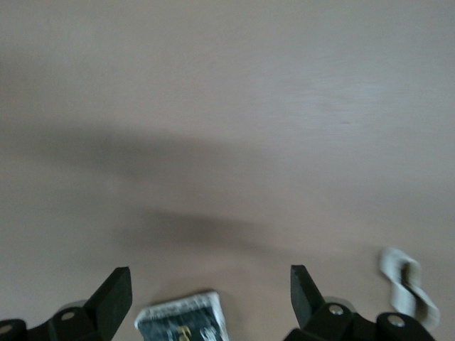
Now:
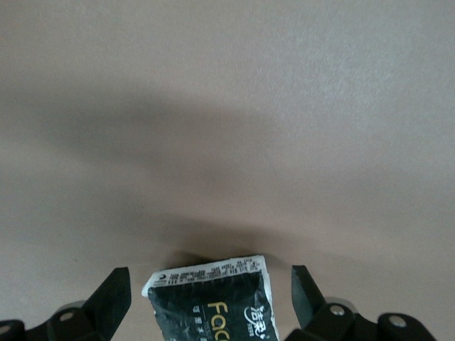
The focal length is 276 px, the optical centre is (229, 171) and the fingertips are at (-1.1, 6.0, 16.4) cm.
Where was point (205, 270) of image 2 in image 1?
[176, 305]
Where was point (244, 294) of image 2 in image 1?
[201, 321]
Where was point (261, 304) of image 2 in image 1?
[213, 327]
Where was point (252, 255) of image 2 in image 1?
[208, 291]
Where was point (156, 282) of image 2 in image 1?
[144, 317]
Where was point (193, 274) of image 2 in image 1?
[168, 308]
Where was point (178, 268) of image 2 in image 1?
[159, 304]
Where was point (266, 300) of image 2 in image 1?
[217, 324]
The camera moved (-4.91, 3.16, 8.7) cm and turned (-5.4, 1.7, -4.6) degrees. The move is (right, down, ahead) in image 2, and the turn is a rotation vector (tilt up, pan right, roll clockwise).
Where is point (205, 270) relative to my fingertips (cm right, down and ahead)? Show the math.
In image 1: (176, 305)
Lens distortion: small
Corrected for the turn = (176, 305) rotated by (5.4, -1.7, 4.6) degrees = (160, 270)
Disparity in x = 160 - 205 = -45 px
Pixels from centre = 160 - 229 = -69 px
Depth = (focal length * move right - pixels from centre * move ahead) / disparity = (276 * (-4.91) - (-69) * 8.7) / (-45) = (-1355.16 - (-600.3)) / (-45) = -754.86 / (-45) = 16.8 cm
Right of the camera = (x - centre x) * depth / focal length = (205 - 229) * 16.8 / 276 = -1.5 cm
Down from the camera = (y - centre y) * depth / focal length = (270 - 171) * 16.8 / 276 = 6.0 cm
Offset = (right, down, depth) - fingertips = (-1.5, 6.0, 16.8) - (-1.1, 6.0, 16.4) = (-0.4, 0.0, 0.4) cm
Would the fingertips close on that exact spot? maybe
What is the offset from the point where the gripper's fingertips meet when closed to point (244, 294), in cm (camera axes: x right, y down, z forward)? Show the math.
In image 1: (201, 321)
Lens distortion: small
Corrected for the turn = (201, 321) rotated by (5.4, -1.7, 4.6) degrees = (184, 287)
Disparity in x = 184 - 244 = -60 px
Pixels from centre = 184 - 229 = -45 px
Depth = (focal length * move right - pixels from centre * move ahead) / disparity = (276 * (-4.91) - (-45) * 8.7) / (-60) = (-1355.16 - (-391.5)) / (-60) = -963.66 / (-60) = 16.1 cm
Right of the camera = (x - centre x) * depth / focal length = (244 - 229) * 16.1 / 276 = 0.9 cm
Down from the camera = (y - centre y) * depth / focal length = (294 - 171) * 16.1 / 276 = 7.2 cm
Offset = (right, down, depth) - fingertips = (0.9, 7.2, 16.1) - (-1.1, 6.0, 16.4) = (2.0, 1.2, -0.3) cm
Would the fingertips close on that exact spot? maybe
